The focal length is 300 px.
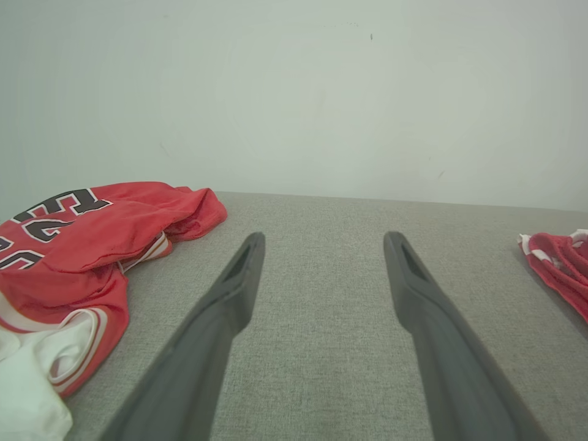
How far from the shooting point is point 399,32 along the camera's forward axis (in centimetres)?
51.0

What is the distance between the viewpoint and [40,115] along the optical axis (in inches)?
24.47

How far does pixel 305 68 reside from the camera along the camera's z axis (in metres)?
0.549

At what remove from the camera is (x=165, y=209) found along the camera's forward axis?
332 millimetres

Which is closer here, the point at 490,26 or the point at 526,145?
the point at 490,26

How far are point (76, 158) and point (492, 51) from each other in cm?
85.6

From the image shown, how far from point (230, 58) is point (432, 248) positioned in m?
0.485

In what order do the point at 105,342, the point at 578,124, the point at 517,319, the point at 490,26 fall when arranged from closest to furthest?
the point at 105,342, the point at 517,319, the point at 490,26, the point at 578,124

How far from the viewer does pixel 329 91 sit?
22.06 inches

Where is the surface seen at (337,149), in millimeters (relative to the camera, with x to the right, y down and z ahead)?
(91, -147, 603)

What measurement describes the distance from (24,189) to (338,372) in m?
0.828

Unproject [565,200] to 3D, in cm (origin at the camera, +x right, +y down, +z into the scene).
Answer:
(62.4, -4.8, 60.6)

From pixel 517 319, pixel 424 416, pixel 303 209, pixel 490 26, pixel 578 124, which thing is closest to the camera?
pixel 424 416

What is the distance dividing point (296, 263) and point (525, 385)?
0.209 meters

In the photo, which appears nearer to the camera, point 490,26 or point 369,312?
point 369,312

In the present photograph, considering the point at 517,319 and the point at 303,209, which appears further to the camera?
the point at 303,209

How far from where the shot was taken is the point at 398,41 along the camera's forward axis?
0.516m

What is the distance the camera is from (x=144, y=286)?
0.906 feet

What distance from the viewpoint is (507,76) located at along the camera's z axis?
520mm

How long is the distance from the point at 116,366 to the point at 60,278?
80mm

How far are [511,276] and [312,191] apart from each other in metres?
0.428

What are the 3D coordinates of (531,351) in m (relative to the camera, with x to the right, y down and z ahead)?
(0.185, 0.102, 0.203)

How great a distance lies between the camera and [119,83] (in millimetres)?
586
